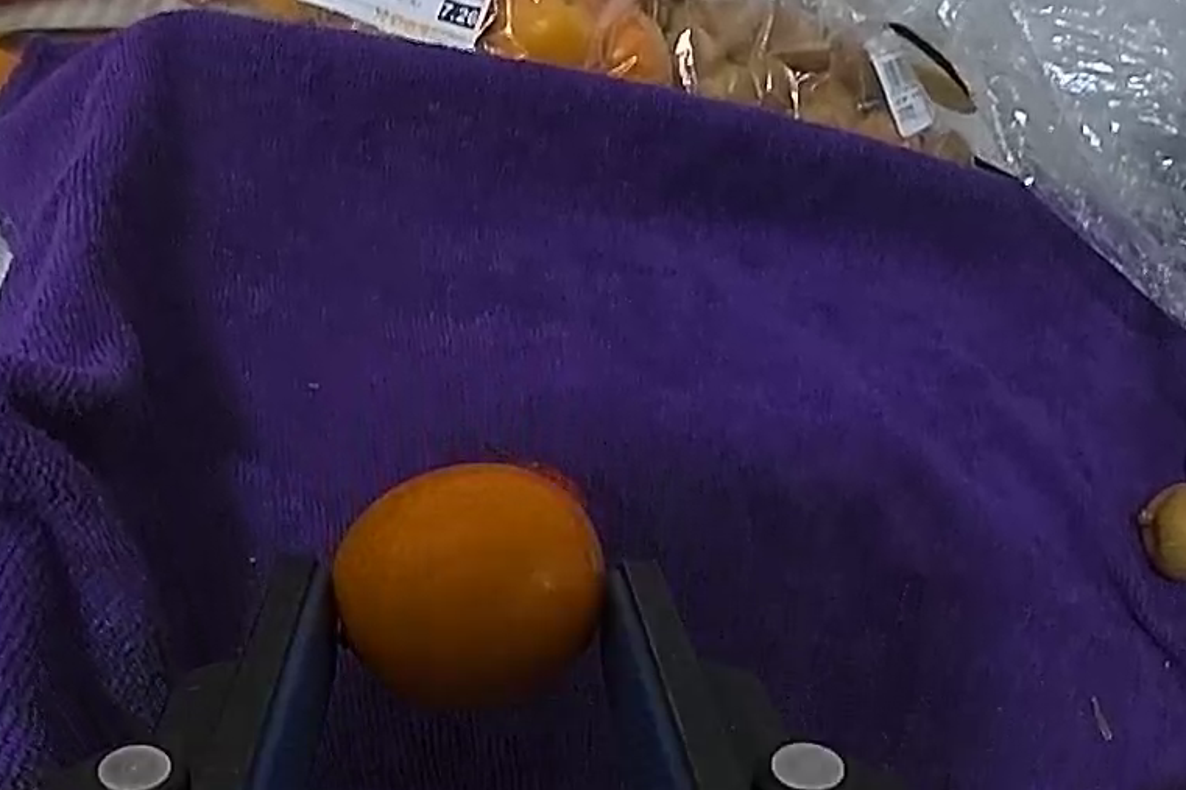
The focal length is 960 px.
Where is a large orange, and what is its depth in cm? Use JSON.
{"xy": [468, 586], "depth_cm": 11.0}
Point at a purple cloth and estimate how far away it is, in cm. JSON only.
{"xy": [833, 376], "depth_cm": 22.0}
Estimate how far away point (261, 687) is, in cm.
9.0
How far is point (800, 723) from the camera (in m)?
0.150
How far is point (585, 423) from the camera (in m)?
0.188
